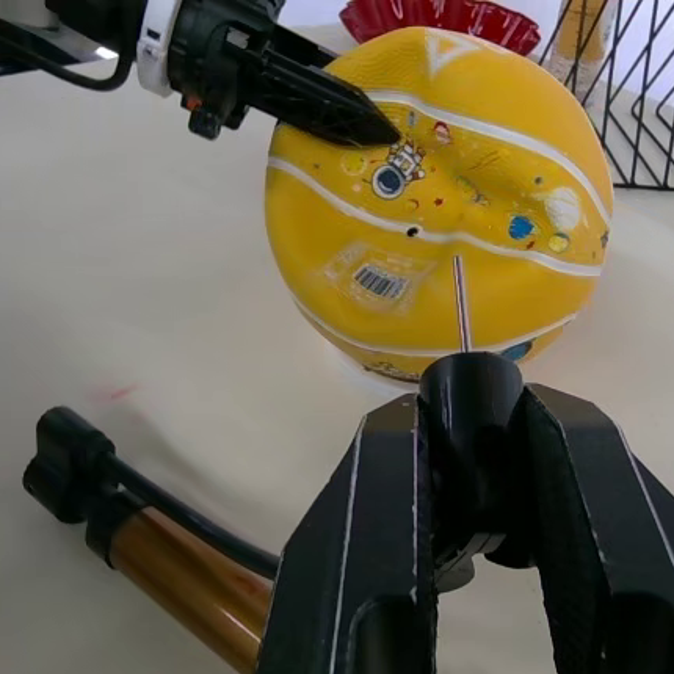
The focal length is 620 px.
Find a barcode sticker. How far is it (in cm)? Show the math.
Location: (375, 281)
Edge pixels: (357, 273), (403, 291)
Size in pixels = √((403 − 357)² + (291 − 273)²) = 49 px
Real size ≈ 2.3 cm
Distance from the camera = focal length × real size / size in pixels = 620 × 2.3 / 49 = 29.1 cm
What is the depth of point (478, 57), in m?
0.261
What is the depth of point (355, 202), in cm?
28.0
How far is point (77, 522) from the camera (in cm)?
25.8
